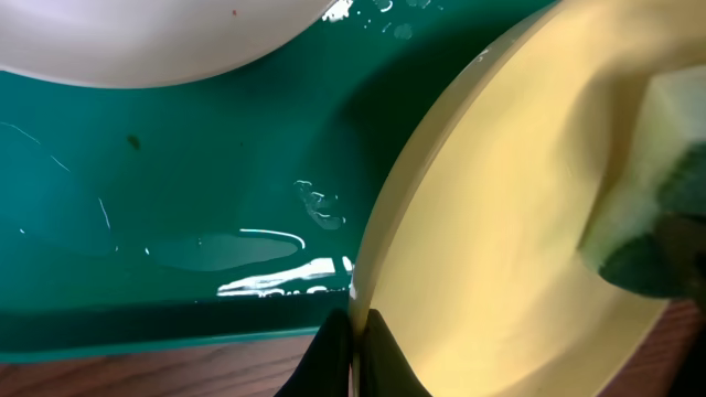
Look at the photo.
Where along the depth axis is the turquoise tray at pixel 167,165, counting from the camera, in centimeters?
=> 13.9 centimetres
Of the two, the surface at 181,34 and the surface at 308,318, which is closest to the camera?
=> the surface at 181,34
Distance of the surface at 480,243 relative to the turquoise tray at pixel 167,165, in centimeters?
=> 12.0 centimetres
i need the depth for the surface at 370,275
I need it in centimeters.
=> 9.0 centimetres
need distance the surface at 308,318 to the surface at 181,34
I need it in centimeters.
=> 12.5 centimetres
